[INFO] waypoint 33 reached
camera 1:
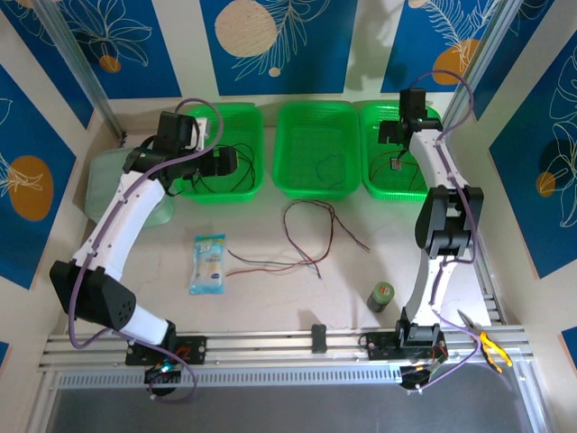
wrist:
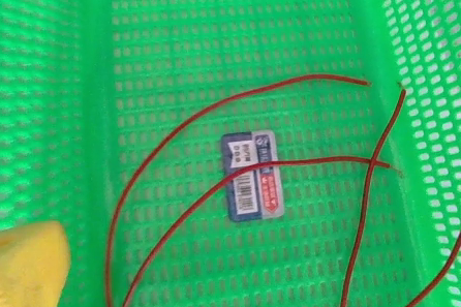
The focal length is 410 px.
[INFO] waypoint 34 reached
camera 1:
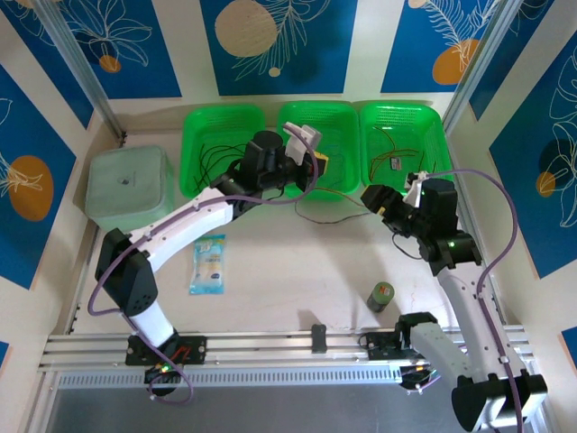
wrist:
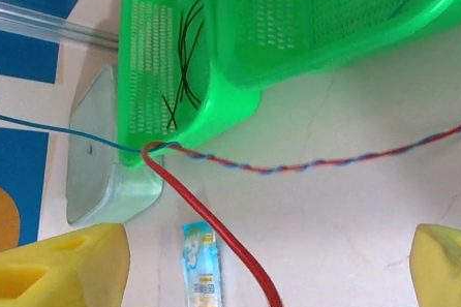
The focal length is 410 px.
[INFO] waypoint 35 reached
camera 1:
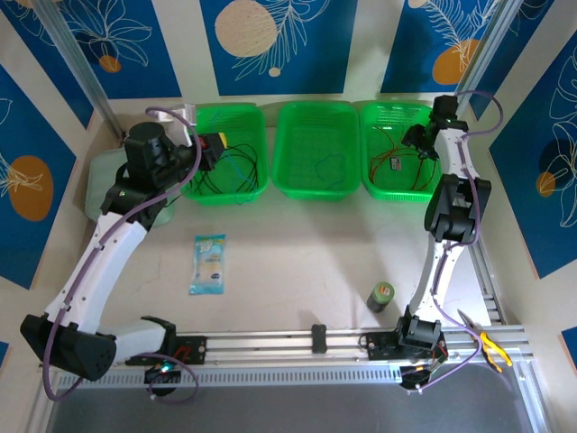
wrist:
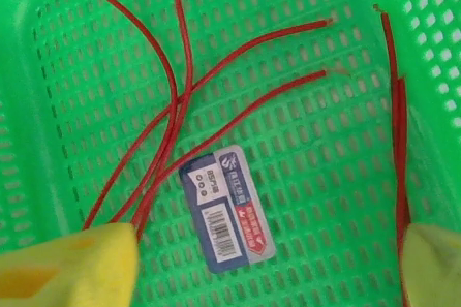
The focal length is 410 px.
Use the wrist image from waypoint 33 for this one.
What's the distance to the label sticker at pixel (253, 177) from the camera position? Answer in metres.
0.254
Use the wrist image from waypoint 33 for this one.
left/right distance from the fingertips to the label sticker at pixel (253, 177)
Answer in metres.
0.010 to the left
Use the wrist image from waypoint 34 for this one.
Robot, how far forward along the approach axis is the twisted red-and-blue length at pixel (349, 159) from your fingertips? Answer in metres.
0.249
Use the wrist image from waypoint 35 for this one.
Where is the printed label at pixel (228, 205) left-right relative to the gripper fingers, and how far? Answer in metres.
0.019 to the left
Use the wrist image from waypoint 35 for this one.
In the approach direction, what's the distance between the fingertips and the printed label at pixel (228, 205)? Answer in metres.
0.080
